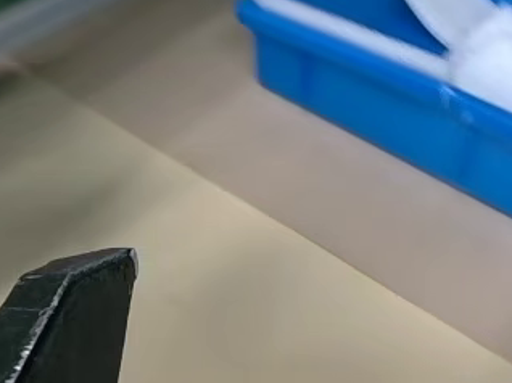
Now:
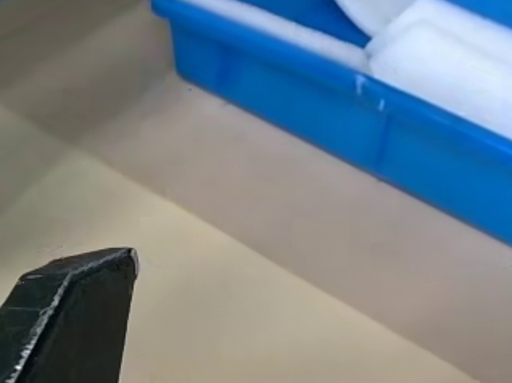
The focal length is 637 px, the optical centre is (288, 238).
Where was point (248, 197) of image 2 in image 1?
[328, 203]
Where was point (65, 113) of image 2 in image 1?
[151, 118]
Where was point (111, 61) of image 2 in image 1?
[194, 69]
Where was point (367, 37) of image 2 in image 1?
[445, 48]
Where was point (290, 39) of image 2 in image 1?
[374, 50]
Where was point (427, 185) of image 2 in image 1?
[508, 197]
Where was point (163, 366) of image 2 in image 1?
[248, 364]
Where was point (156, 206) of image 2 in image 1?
[240, 210]
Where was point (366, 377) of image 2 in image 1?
out of view
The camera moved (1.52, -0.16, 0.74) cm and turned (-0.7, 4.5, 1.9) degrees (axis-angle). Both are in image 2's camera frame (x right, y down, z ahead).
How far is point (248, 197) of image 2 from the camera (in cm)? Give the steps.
Match in image 1: (328, 203)
Lens distortion: small
Without the rotation = (328, 203) rotated by (0.7, -4.5, -1.9) degrees = (277, 195)
Parallax in x = 277 − 248 = 29 px
Pixels from centre = 277 − 288 = -11 px
Depth = (focal length × move right − pixels from centre × move ahead) ÷ parallax = (637 × 1.52 − (-11) × 0.74) ÷ 29 = (968.24 − (-8.14)) ÷ 29 = 976.38 ÷ 29 = 33.7 cm
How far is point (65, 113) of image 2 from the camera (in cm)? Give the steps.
Match in image 1: (151, 118)
Lens distortion: small
Without the rotation = (151, 118) rotated by (0.7, -4.5, -1.9) degrees = (93, 113)
Parallax in x = 93 − 65 = 28 px
Pixels from centre = 93 − 288 = -195 px
Depth = (focal length × move right − pixels from centre × move ahead) ÷ parallax = (637 × 1.52 − (-195) × 0.74) ÷ 28 = (968.24 − (-144.3)) ÷ 28 = 1112.54 ÷ 28 = 39.7 cm
